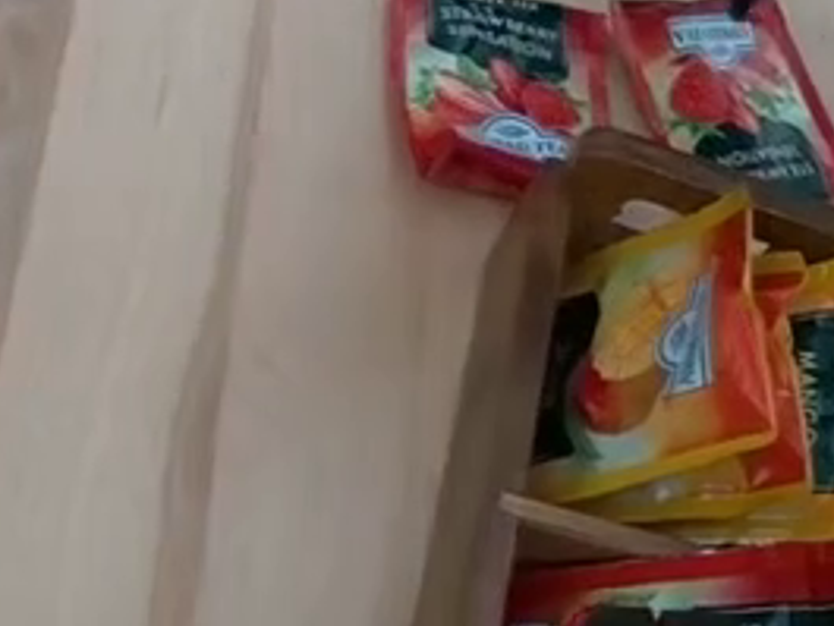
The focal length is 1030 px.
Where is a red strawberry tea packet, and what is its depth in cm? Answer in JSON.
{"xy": [495, 55], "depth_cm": 28.7}
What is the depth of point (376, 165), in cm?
26.7
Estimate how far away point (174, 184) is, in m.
0.25
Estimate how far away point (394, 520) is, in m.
0.24
